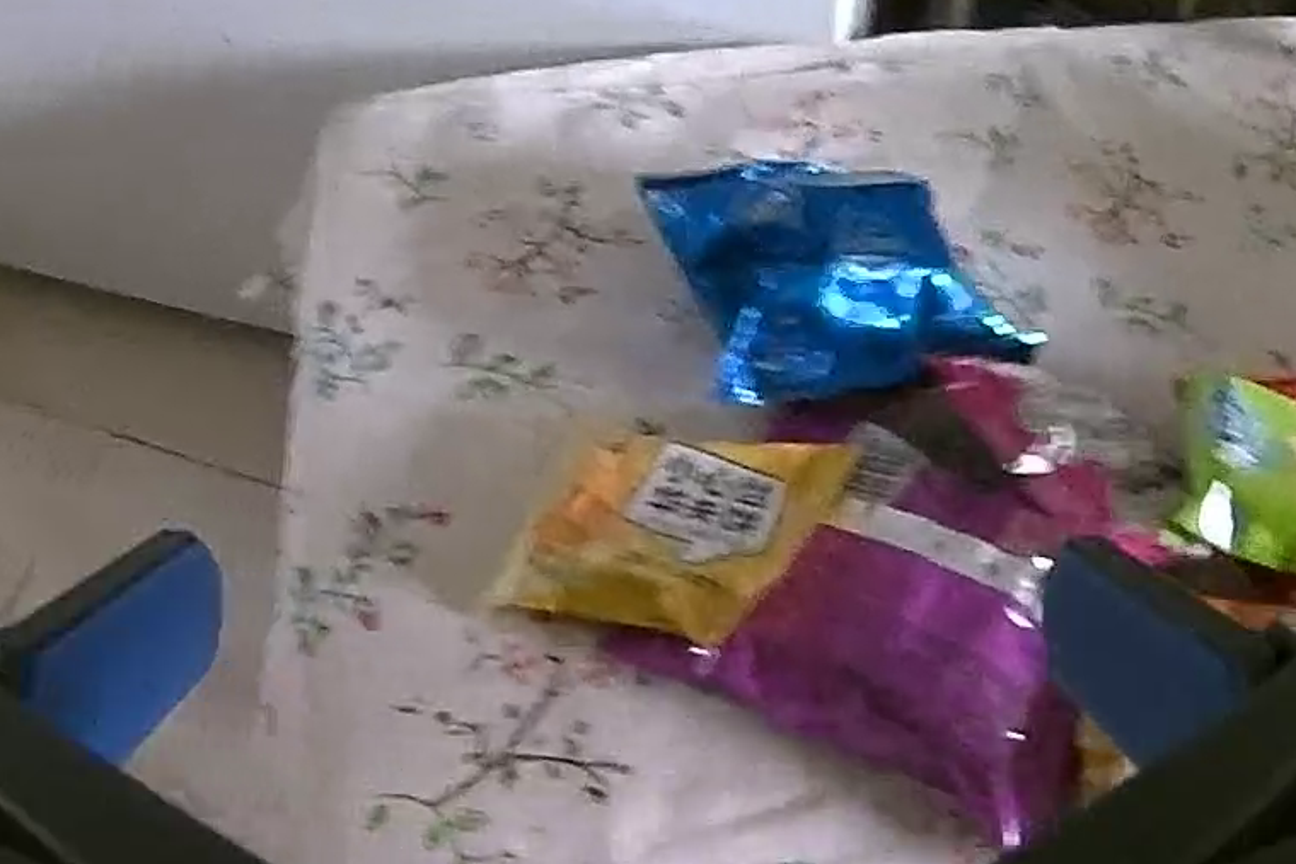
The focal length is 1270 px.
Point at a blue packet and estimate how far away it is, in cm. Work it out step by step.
Pixel: (822, 280)
Opposite edges: (825, 166), (862, 391)
Span in pixels = √((862 - 825)² + (391 - 166)²) = 228 px
Real span ≈ 6.4 cm
Depth = focal length × real span / span in pixels = 1270 × 6.4 / 228 = 35.6 cm
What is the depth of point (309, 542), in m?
0.329
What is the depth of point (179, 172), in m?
0.625
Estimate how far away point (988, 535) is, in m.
0.285
